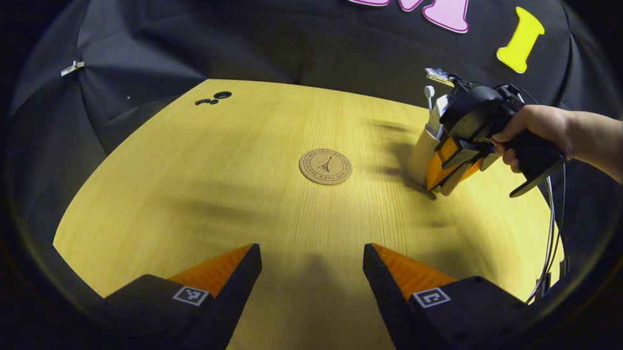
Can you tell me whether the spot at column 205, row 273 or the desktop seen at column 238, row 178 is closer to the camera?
The spot at column 205, row 273 is the nearer one.
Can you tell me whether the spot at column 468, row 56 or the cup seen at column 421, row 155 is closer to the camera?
The cup seen at column 421, row 155 is the nearer one.
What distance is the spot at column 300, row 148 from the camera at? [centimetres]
Maybe 37.4cm.
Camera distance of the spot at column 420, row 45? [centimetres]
Depth: 39.3cm.
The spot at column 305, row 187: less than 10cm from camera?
No.
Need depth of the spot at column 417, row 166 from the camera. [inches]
Depth: 13.0in.
